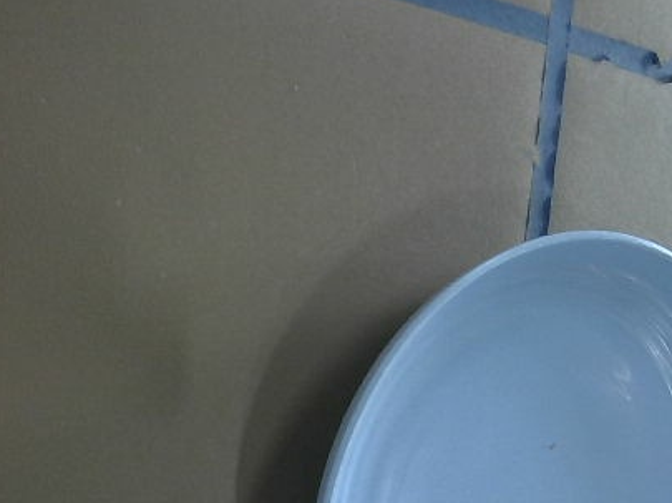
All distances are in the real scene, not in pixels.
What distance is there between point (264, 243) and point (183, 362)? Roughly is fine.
~0.04 m

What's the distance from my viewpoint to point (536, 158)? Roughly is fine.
~0.28 m

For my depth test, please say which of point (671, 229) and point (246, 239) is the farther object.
point (671, 229)

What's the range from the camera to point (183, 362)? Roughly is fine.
~0.22 m

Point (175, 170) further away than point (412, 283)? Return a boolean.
false

